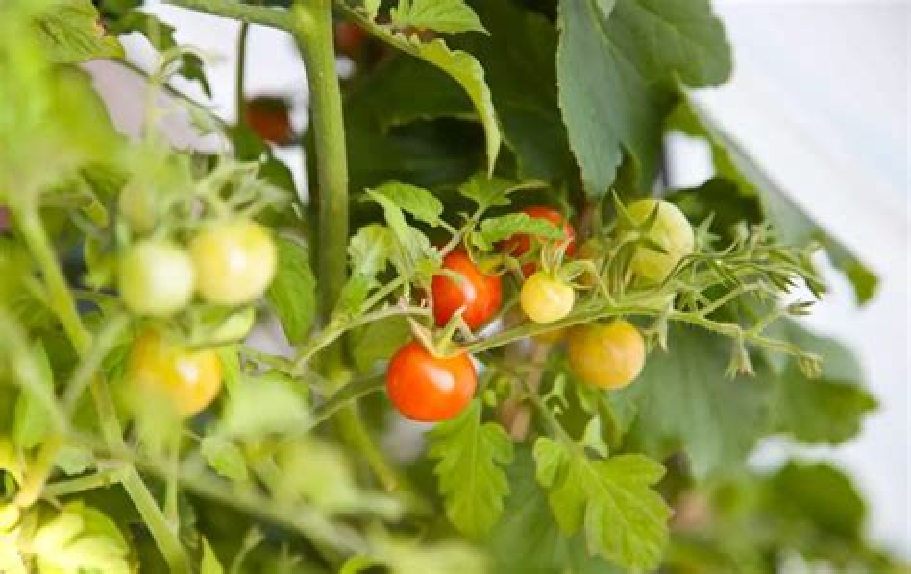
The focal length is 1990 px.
Hey, how wide's the yellow-green unripe tomato at 233,262 in mm? Reply in plain English.
The yellow-green unripe tomato at 233,262 is approximately 22 mm in width.
Looking at this photo, what's the depth of the red cherry tomato at 429,382 in mm? Reply in plain English.
The camera sees the red cherry tomato at 429,382 at a depth of 600 mm.
Any idea how wide the red cherry tomato at 429,382 is in mm? Reply in plain English.
From the image, the width of the red cherry tomato at 429,382 is estimated at 27 mm.
Which object has the greater depth, the yellow-green unripe tomato at 233,262 or the tomato cluster at 541,304? Reply in plain English.
From the camera's viewpoint, the farther of the yellow-green unripe tomato at 233,262 and the tomato cluster at 541,304 is the tomato cluster.
How long would a straight line from the yellow-green unripe tomato at 233,262 to the cherry tomato at 175,373 be in mm? Reply in plain English.
The direct distance between the yellow-green unripe tomato at 233,262 and the cherry tomato at 175,373 works out to 43 mm.
